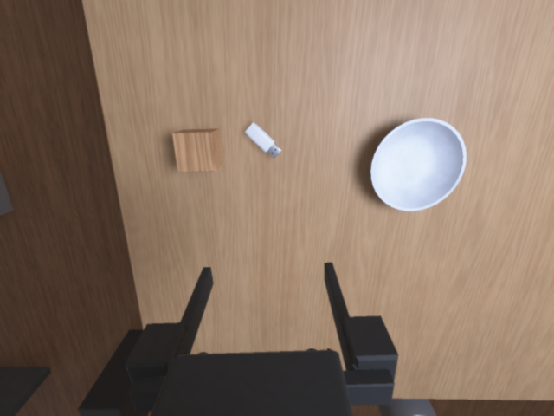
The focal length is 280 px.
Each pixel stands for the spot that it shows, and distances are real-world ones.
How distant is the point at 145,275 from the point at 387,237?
32.6 centimetres

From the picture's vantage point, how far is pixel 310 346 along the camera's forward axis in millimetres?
430

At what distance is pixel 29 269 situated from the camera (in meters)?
1.479

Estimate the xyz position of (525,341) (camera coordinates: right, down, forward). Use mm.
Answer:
(375, 201, 427)

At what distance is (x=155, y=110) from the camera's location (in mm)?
312

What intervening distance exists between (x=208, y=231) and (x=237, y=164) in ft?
0.318

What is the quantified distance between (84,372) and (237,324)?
1.922 meters

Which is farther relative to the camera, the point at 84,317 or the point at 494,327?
the point at 84,317

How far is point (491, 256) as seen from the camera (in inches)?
14.77

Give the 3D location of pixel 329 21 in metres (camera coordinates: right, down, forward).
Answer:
(0.052, -0.186, 0.282)

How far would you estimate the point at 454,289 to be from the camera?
393mm

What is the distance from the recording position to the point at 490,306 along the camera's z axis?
404mm

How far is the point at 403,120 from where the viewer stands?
1.035ft

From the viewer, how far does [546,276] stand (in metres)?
0.386

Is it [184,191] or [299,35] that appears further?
[184,191]

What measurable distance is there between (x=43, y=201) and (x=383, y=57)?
1.618m

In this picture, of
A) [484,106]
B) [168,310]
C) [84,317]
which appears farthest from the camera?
[84,317]

